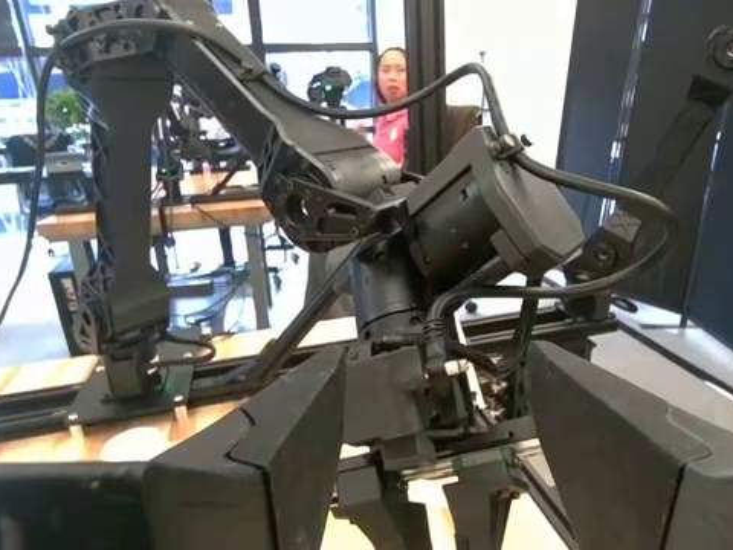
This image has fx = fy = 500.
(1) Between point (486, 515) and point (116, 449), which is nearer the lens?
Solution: point (486, 515)
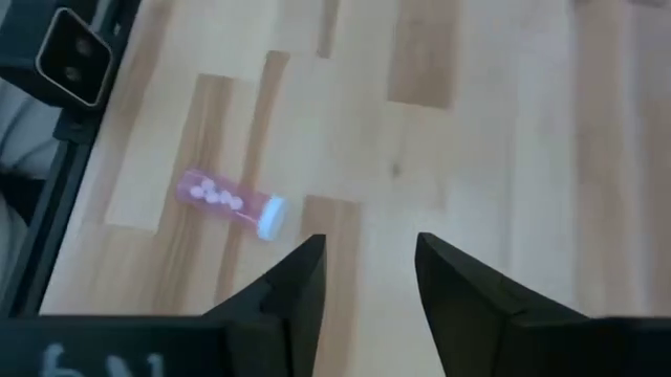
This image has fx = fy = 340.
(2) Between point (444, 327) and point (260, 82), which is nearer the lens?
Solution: point (444, 327)
